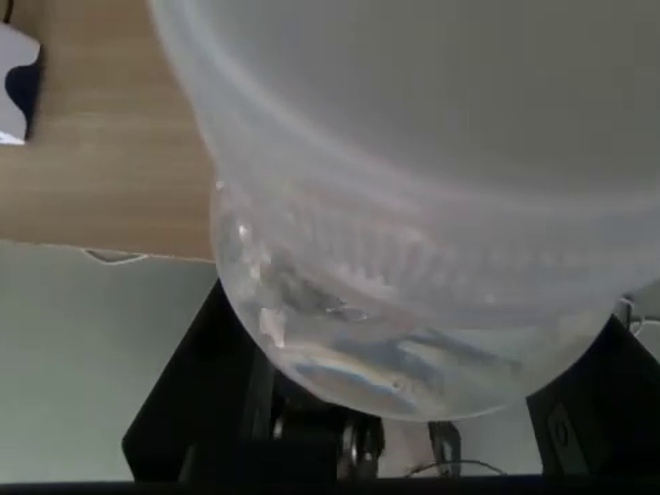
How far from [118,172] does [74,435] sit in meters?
1.155

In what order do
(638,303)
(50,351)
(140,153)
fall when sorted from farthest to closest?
(50,351)
(638,303)
(140,153)

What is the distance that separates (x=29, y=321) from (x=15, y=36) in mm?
1229

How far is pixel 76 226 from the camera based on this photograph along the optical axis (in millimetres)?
459

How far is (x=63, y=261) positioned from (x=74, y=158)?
1.126m

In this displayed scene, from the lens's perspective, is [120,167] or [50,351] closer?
[120,167]

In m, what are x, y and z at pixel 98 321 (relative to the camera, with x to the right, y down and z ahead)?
(-0.674, 0.215, 1.335)

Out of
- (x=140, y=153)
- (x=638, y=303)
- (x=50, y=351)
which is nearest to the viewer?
(x=140, y=153)

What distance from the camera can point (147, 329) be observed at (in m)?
1.278

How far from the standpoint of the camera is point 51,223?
46.9cm

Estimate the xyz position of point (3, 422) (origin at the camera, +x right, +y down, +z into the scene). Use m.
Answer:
(-0.989, 0.531, 1.394)

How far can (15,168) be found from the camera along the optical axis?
0.492 metres

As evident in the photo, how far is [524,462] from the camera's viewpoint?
981 mm

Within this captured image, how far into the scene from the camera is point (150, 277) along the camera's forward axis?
130.6 centimetres

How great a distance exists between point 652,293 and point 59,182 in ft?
3.541

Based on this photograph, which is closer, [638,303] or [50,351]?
[638,303]

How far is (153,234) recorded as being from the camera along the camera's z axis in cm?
42.9

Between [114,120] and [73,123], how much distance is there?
5.3cm

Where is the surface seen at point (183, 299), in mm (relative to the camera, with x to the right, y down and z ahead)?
(-403, 143, 1258)

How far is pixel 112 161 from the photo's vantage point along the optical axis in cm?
45.4

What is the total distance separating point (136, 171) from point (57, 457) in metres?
1.247

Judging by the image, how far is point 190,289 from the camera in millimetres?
1256
